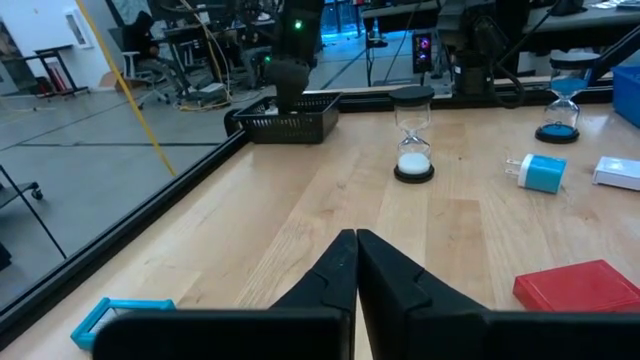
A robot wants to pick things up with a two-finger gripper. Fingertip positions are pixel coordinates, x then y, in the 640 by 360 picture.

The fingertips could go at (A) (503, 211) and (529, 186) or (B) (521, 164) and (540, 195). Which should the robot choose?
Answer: B

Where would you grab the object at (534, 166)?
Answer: [[484, 171], [585, 187]]

